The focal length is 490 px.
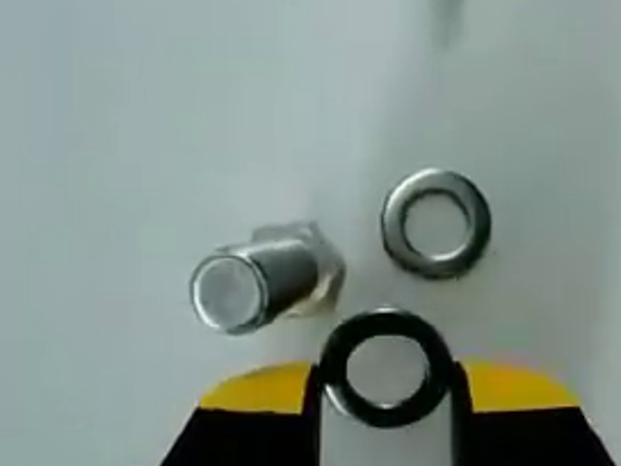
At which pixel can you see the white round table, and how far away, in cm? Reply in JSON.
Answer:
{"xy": [76, 5], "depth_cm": 18.8}

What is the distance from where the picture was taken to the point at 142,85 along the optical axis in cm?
18.0

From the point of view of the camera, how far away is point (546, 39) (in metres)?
0.151

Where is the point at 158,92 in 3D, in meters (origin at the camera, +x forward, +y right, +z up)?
(0.179, -0.061, 0.053)

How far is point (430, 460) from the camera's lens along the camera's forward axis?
16.3 cm

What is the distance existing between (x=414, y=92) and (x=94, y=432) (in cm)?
19.5

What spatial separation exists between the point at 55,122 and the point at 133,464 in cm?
15.1

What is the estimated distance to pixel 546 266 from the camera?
6.06 inches

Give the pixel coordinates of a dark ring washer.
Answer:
[384,368]

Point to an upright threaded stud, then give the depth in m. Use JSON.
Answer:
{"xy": [263, 282], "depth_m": 0.102}

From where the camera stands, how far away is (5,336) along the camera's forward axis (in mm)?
197

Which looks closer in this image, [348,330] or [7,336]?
[348,330]

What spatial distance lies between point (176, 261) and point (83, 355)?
6.5 cm

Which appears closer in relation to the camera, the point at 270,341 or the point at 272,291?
the point at 272,291

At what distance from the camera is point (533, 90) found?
153 millimetres

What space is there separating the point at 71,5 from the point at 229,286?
0.170 m

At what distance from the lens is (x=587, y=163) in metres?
0.150

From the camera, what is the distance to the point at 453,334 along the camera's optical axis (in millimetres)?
161

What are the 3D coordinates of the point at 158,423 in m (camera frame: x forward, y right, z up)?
(0.182, -0.063, -0.079)
